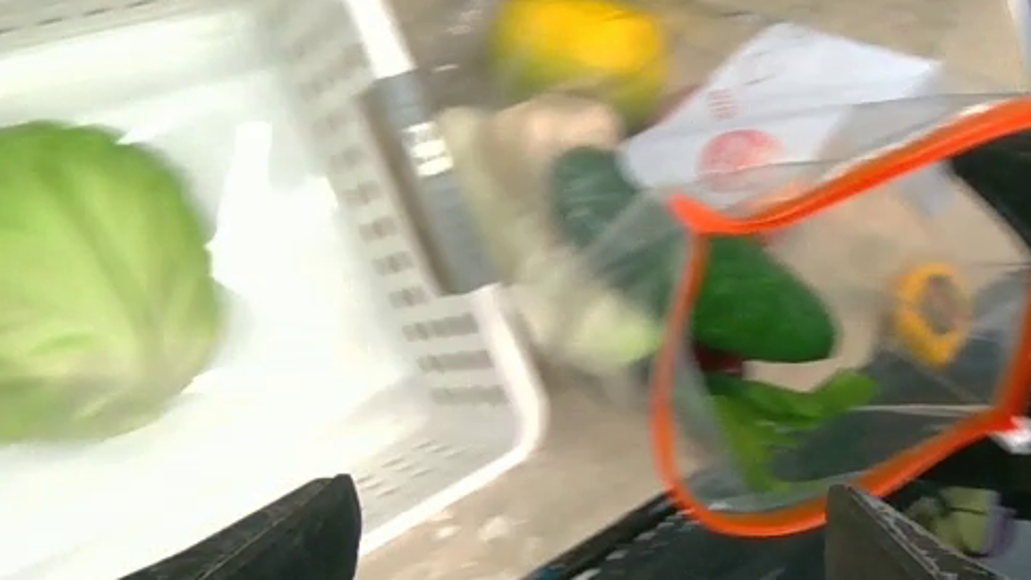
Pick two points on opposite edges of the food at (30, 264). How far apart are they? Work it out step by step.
Physical span ≈ 9.3 cm
Edges: (4, 128), (64, 438)
Span in the image = √((64 - 4)² + (438 - 128)²) = 316 px
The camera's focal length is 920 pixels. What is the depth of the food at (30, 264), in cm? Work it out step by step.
Depth = focal length · physical span / span in the image = 920 · 9.3 / 316 = 27.1 cm
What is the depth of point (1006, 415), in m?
0.32
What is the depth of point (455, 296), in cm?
34.3
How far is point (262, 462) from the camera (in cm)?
36.7
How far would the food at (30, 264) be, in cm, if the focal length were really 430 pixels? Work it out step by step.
Depth = focal length · physical span / span in the image = 430 · 9.3 / 316 = 12.7 cm
